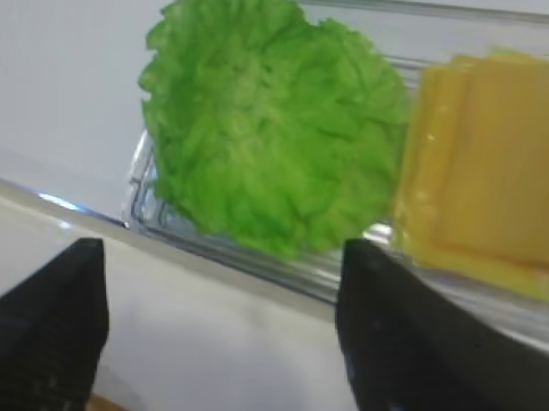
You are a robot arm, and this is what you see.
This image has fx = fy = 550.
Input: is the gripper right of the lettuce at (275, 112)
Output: no
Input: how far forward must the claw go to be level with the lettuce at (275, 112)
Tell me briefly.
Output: To be level with the lettuce at (275, 112), the gripper must still advance 14.9 cm.
